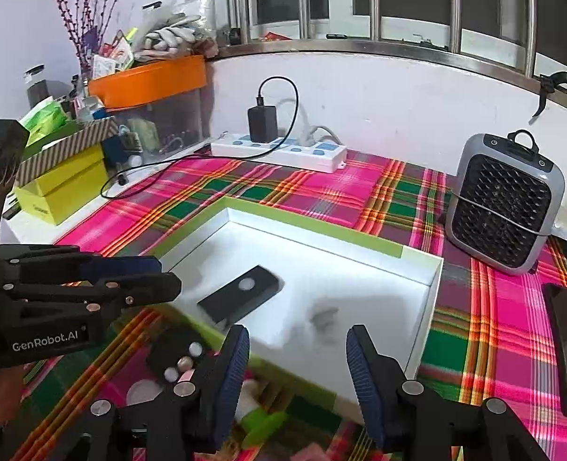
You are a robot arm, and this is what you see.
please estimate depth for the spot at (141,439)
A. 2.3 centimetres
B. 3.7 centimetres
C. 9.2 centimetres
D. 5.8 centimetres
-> D. 5.8 centimetres
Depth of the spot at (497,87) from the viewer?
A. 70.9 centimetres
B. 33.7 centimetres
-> B. 33.7 centimetres
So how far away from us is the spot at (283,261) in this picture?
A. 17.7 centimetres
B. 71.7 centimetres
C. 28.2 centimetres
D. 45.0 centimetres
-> C. 28.2 centimetres
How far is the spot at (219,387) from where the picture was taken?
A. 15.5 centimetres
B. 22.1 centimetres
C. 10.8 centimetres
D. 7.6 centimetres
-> D. 7.6 centimetres
